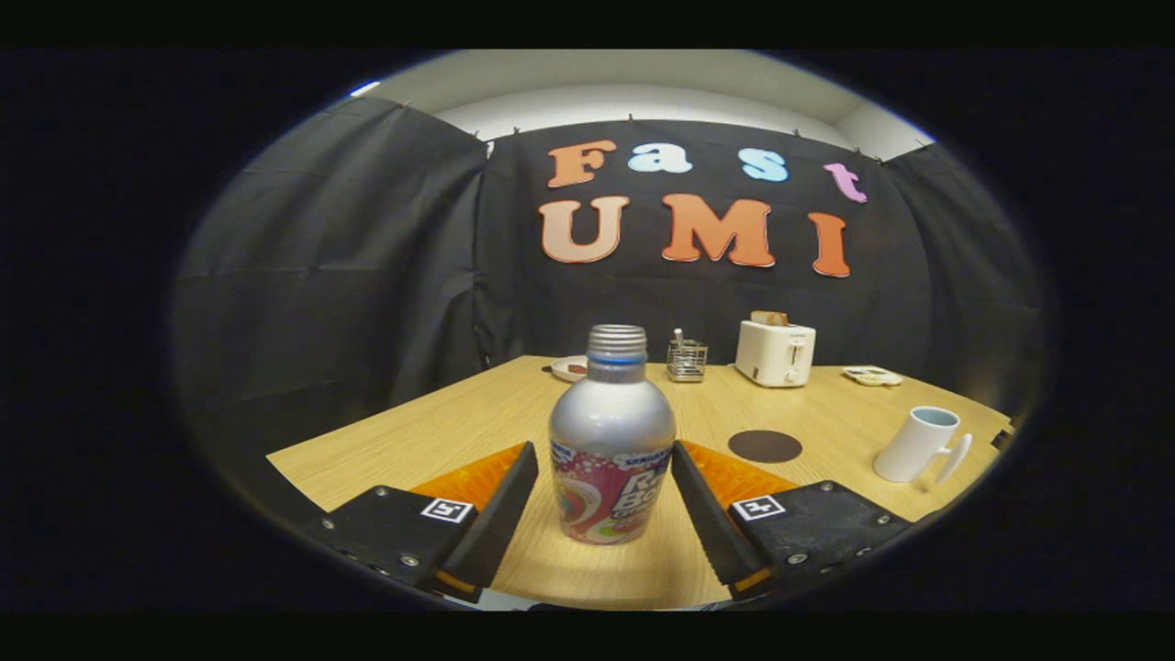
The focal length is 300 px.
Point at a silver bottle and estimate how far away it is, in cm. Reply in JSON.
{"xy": [611, 431], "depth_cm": 12.4}
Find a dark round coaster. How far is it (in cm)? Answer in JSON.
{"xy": [765, 446], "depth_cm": 30.5}
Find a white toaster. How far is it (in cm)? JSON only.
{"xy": [775, 352], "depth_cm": 51.1}
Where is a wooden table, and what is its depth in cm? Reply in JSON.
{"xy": [431, 422], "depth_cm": 35.2}
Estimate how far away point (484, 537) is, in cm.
6.8
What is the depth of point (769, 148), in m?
0.70
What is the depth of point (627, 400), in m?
0.13
